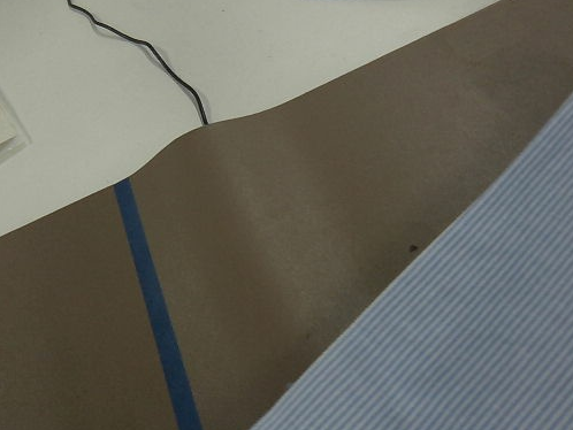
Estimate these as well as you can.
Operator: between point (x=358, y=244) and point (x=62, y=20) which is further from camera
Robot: point (x=62, y=20)
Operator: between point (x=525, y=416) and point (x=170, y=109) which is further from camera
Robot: point (x=170, y=109)
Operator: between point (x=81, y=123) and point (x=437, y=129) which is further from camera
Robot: point (x=81, y=123)
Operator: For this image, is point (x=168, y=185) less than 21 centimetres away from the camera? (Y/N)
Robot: N
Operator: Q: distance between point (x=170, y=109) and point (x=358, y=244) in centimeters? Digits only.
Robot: 28.9
